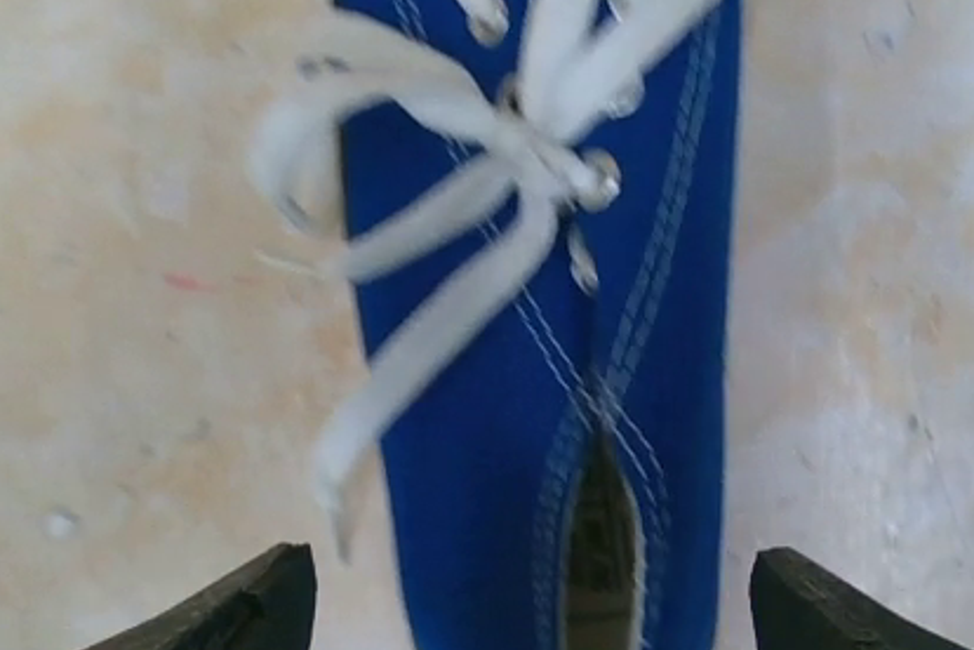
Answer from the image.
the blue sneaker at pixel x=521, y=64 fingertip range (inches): 3.5
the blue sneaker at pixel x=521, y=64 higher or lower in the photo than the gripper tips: higher
